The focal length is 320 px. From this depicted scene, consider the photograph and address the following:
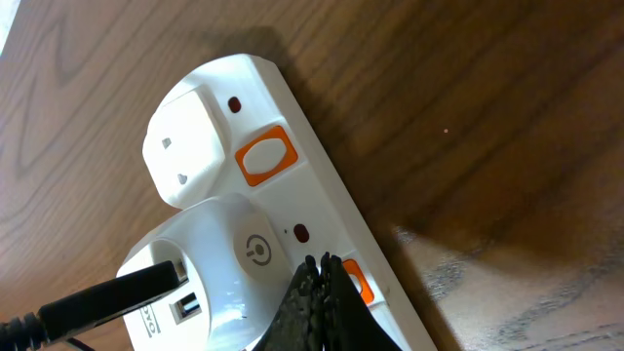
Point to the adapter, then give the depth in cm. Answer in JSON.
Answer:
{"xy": [210, 263], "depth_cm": 8.6}

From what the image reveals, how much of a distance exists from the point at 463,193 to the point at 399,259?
0.111 feet

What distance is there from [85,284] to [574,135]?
0.328 m

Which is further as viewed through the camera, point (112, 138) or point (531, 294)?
point (112, 138)

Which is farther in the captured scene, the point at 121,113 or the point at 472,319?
the point at 121,113

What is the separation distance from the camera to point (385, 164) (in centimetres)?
11.8

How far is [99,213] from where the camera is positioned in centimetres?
23.5

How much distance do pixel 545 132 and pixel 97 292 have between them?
12.8 cm

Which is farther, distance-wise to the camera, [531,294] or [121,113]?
[121,113]

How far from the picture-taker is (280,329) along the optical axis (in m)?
0.063

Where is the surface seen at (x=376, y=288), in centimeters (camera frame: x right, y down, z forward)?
(2.2, 3.8, 10.4)

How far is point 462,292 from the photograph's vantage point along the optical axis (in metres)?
0.108

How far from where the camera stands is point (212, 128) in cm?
11.9

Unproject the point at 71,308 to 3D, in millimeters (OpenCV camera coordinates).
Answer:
(-54, 31, 71)

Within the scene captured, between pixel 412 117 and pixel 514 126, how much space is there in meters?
0.031

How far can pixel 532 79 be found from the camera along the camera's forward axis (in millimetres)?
93

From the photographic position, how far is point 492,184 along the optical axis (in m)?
0.100

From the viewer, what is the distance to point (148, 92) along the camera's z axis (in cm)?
18.9
